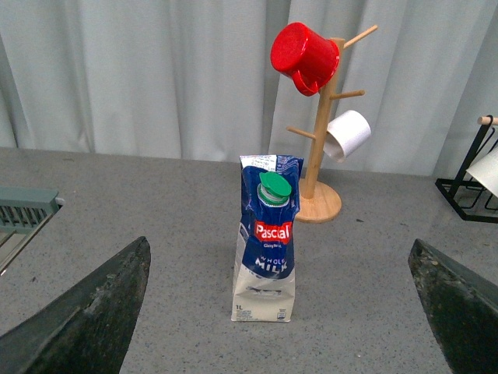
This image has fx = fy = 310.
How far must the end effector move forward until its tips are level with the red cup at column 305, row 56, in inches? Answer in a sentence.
Projected onto the approach axis, the distance from the fingertips to the red cup at column 305, row 56 comes to 13.6in.

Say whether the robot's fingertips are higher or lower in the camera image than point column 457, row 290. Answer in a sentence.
The robot's fingertips are higher in the camera image.

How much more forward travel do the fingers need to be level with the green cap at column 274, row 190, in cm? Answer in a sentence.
Looking down the gripper's axis, the fingertips are behind the green cap at column 274, row 190 by 17.0cm.

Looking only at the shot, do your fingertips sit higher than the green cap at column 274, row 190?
No.

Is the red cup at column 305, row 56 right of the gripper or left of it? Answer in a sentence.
Relative to the end effector, the red cup at column 305, row 56 falls on the right.

